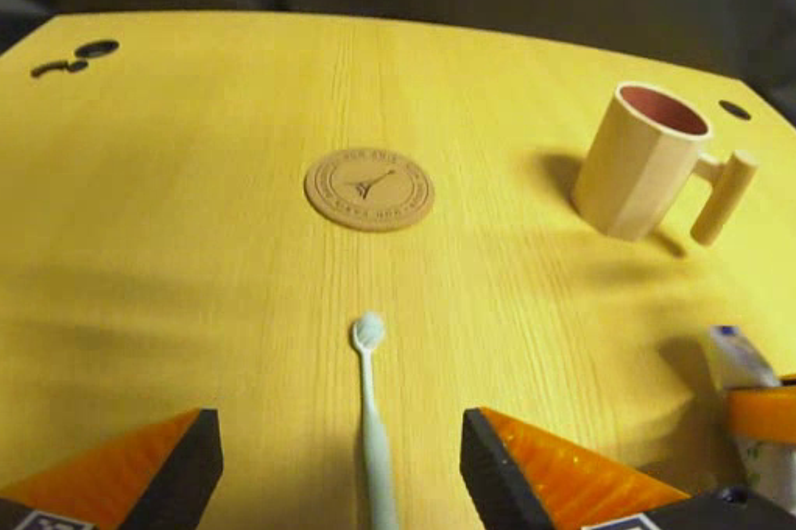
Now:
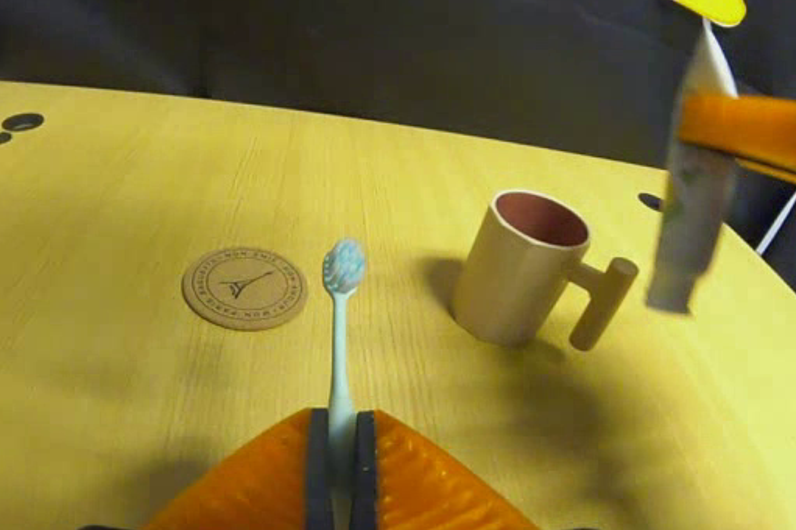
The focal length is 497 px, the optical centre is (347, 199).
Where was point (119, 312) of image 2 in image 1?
[244, 223]
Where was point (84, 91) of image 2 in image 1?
[157, 14]
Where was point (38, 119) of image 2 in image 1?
[112, 44]
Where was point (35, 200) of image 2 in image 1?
[128, 121]
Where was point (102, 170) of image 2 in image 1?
[195, 88]
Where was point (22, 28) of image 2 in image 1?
out of view
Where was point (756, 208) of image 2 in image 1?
out of view
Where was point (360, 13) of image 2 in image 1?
out of view
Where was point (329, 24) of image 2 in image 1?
out of view
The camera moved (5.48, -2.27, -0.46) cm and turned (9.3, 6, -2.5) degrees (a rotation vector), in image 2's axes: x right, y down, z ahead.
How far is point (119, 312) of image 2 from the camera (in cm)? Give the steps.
Match in image 1: (244, 223)
Lens distortion: too large to triangulate
Estimated depth ≈ 30.8 cm
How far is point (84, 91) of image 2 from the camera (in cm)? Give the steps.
Match in image 1: (157, 14)
Lens distortion: too large to triangulate
Estimated depth ≈ 60.7 cm
